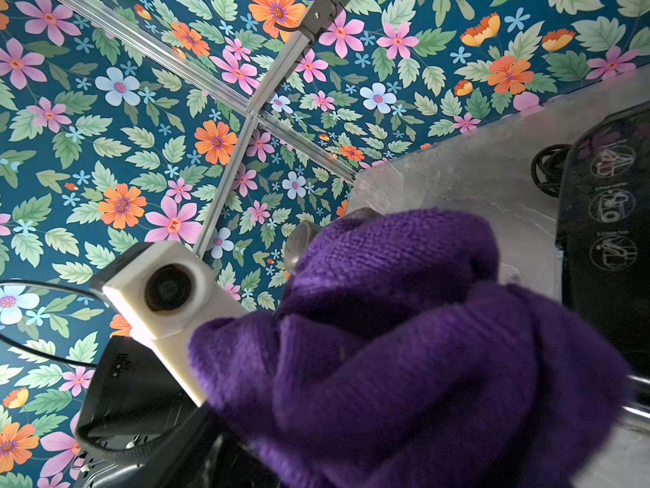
Is the point at (x=190, y=262) less than 9 centimetres out from the lens? (Y/N)
Answer: N
So how far is the point at (x=178, y=194) from the point at (x=619, y=197)? Measure in centimetres. Just the number.
Answer: 80.3
From the camera, how far is the point at (x=68, y=455)? Measure in centimetres. Just the number.
Answer: 64.1
Would the point at (x=25, y=336) be more than 100 centimetres from the camera in this shot? (Y/N)
Answer: N
What depth would a depth sensor at the camera report for the point at (x=178, y=194)? Measure in centimetres. Just the number.
Answer: 72.5
Which has more distance from the camera: the point at (x=331, y=127) or the point at (x=30, y=147)?
Answer: point at (x=331, y=127)
Can you measure the point at (x=331, y=127) to the point at (x=30, y=147)? Measure in centimetres. Just the number.
Answer: 67.0
